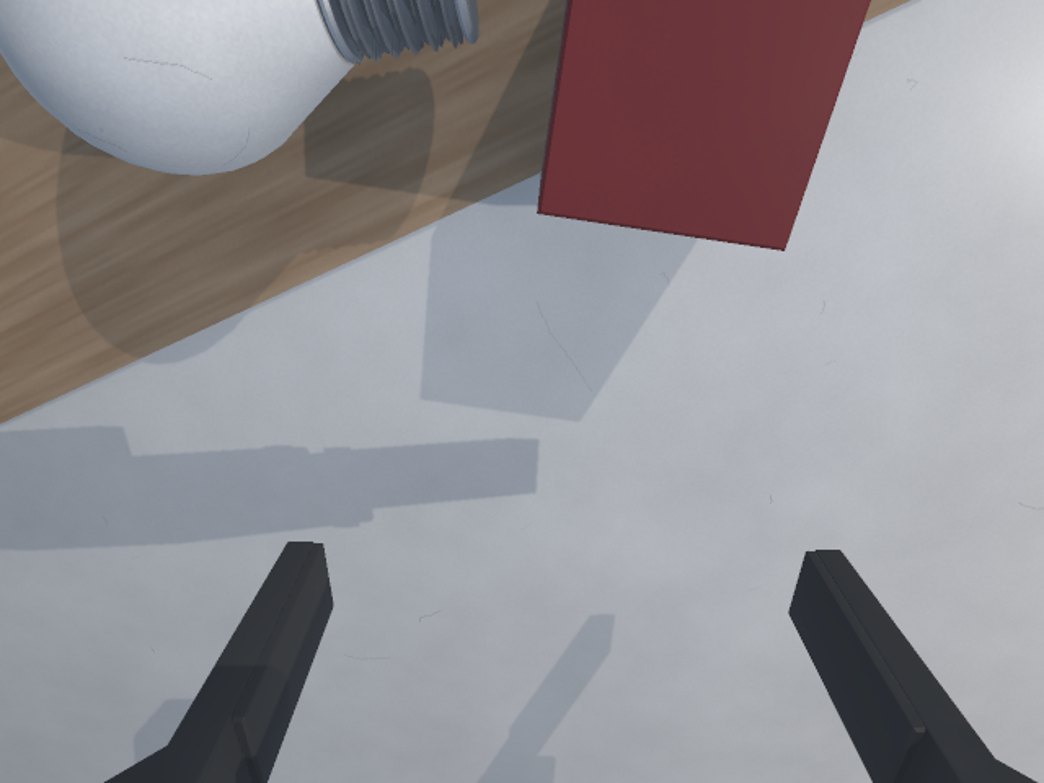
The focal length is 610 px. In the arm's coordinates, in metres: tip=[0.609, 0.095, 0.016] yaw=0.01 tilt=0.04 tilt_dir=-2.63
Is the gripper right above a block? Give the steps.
Block: at (694, 113)
Where the gripper would land: (559, 440)
Gap right in the picture ≈ 0.019 m
Gap up in the picture ≈ 0.099 m
Picture right, in the arm's axes = (cos(yaw), sin(yaw)) = (cos(0.01), sin(0.01)) = (1.000, 0.010)
Picture up, in the arm's axes = (-sin(yaw), cos(yaw)) = (-0.010, 1.000)
Move = gap right · picture right + gap up · picture up = 0.019 · (1.000, 0.010) + 0.099 · (-0.010, 1.000) = (0.018, 0.099) m
New position = tip + move = (0.609, 0.095) + (0.018, 0.099) = (0.627, 0.194) m
Length of the move = √(0.018² + 0.099²) = 0.101 m
Lined up (within 0.02 m)? 0.101 ≥ 0.02, so no
